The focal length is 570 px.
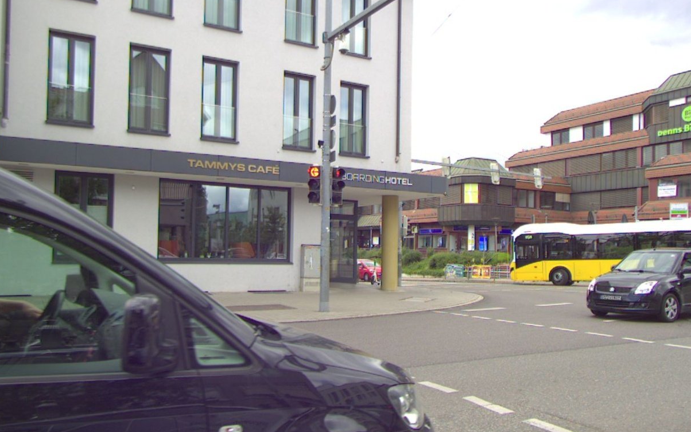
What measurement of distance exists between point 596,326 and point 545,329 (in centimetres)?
113

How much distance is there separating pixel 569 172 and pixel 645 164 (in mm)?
11954

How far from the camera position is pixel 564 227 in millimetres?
30799

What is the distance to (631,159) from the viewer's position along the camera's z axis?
54.6 metres

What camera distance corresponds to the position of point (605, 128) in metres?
57.8

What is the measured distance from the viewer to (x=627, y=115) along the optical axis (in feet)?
184

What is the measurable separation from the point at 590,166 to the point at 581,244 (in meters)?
26.9

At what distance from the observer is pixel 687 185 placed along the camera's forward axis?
4394 cm

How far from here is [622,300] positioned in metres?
12.5

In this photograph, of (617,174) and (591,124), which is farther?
(591,124)

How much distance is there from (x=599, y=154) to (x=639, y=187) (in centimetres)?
533

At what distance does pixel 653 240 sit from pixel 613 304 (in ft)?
67.2

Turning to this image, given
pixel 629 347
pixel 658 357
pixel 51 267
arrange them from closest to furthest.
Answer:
1. pixel 51 267
2. pixel 658 357
3. pixel 629 347

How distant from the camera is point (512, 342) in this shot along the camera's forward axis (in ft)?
27.1

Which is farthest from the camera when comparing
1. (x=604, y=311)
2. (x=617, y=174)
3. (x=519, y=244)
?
(x=617, y=174)

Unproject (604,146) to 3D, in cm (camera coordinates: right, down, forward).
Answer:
(2435, -631, 5534)

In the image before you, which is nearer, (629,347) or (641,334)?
(629,347)

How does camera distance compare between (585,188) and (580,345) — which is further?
(585,188)

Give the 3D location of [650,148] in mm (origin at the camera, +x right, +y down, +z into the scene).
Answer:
(26796, -5690, 51896)

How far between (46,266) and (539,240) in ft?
104

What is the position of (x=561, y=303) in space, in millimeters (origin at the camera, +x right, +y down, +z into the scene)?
(5395, 2124, 14547)

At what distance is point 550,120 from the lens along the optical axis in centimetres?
6288

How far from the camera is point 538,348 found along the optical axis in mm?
7907
